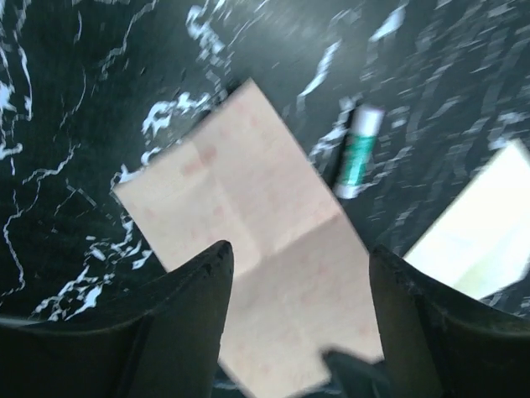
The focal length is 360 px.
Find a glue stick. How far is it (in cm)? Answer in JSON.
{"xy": [367, 113], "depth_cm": 30.3}
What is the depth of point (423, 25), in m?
0.300
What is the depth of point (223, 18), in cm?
25.0
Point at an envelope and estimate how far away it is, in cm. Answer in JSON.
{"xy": [234, 188], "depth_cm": 28.8}
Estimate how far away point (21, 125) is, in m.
0.240
